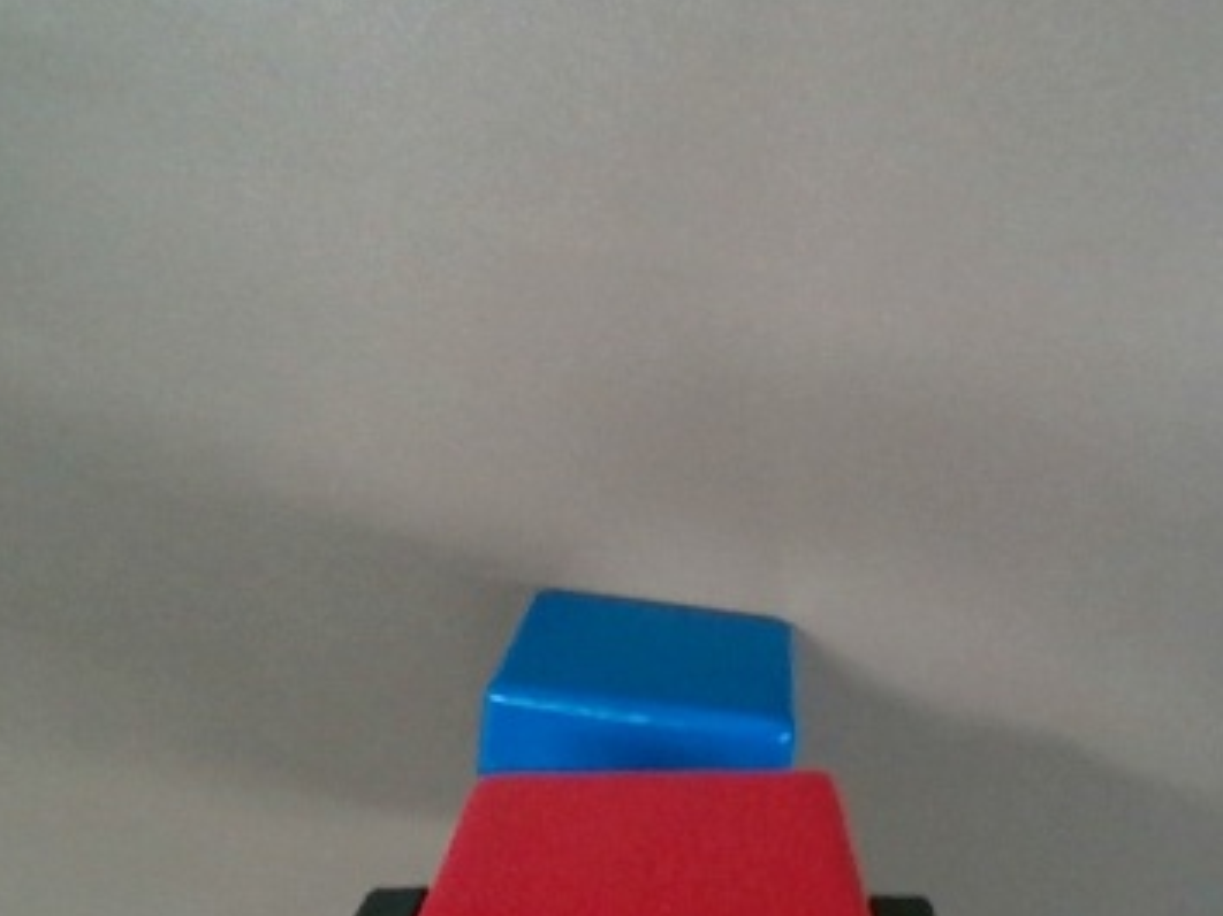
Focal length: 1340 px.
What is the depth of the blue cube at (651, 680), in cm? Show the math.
Physical size ≈ 5.1 cm
Edges: (490, 685), (794, 677)
Size in the image = sqrt((794 - 490)^2 + (685 - 677)^2) = 304 px
Distance = focal length * physical size / size in the image = 1340 * 5.1 / 304 = 22.5 cm
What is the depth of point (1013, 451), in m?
0.244
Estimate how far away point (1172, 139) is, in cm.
23.0
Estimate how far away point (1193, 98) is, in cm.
22.9
